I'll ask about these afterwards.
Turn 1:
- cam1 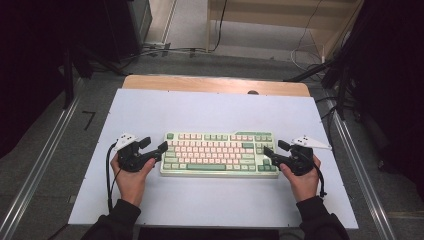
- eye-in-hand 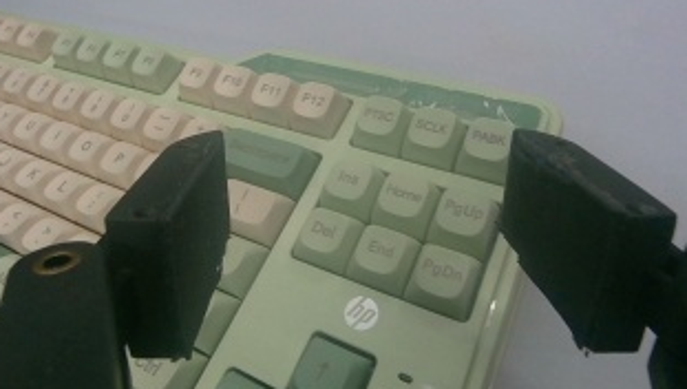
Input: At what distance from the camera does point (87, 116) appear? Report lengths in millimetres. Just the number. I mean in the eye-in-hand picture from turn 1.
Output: 200
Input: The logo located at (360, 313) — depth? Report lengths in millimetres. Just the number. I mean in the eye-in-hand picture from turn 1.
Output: 141
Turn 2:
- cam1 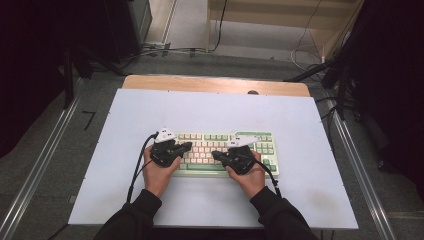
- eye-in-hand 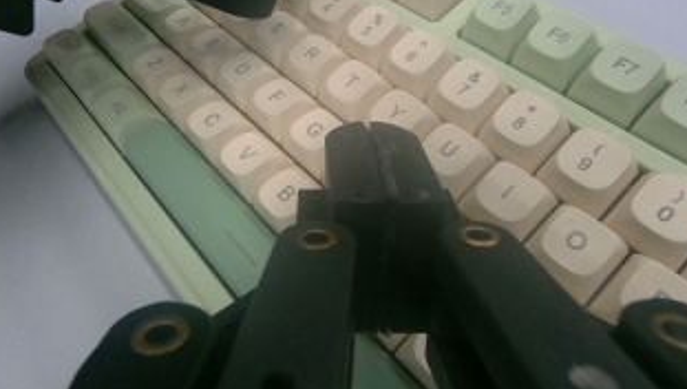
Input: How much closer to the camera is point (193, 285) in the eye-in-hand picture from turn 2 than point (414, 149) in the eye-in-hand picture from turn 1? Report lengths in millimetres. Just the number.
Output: 30
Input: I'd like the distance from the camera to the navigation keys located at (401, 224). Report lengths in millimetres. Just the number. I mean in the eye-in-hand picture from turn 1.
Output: 147
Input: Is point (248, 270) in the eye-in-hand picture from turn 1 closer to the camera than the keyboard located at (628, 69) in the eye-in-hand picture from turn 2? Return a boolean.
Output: false
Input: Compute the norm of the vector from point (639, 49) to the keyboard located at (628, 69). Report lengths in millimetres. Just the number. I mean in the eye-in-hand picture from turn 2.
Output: 7
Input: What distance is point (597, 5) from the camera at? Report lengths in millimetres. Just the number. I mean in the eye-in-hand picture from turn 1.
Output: 238
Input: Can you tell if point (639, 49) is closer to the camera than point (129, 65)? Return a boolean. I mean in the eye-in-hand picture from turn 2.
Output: true
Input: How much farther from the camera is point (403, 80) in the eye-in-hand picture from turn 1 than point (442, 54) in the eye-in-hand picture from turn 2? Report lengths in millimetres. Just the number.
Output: 45
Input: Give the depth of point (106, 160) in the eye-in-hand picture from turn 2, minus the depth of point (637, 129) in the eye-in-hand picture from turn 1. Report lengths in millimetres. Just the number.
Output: -37
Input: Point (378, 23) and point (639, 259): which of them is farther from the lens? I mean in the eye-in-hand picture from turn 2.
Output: point (378, 23)
